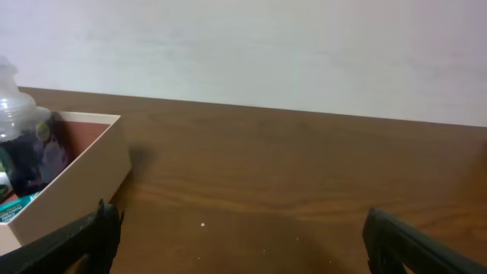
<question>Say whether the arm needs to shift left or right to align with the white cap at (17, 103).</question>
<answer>Left</answer>
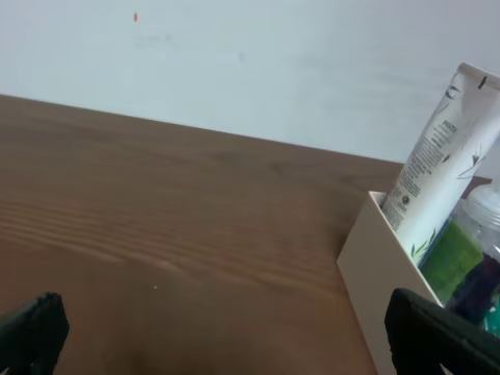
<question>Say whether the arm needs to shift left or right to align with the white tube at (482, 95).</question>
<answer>Right</answer>
